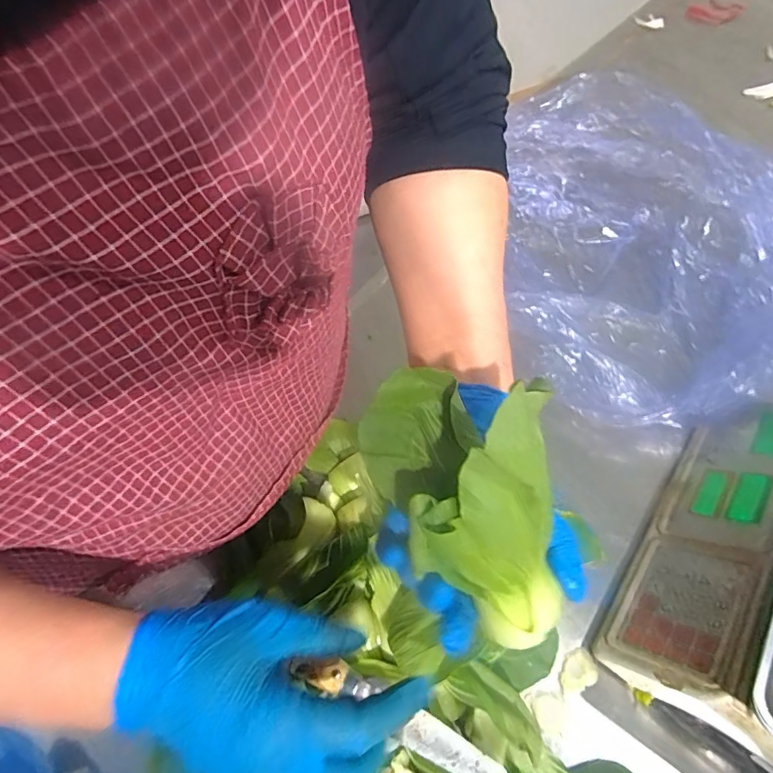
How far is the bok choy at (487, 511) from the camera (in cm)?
27.8
